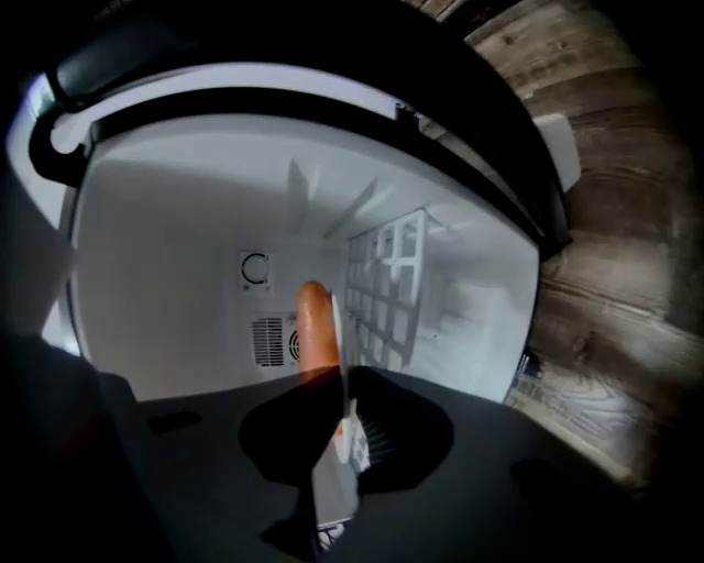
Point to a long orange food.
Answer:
(315,324)

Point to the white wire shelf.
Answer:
[385,279]

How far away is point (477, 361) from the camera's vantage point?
22.9 centimetres

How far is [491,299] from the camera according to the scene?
0.213 metres

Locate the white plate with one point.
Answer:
(343,357)

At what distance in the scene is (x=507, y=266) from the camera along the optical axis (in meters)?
0.184
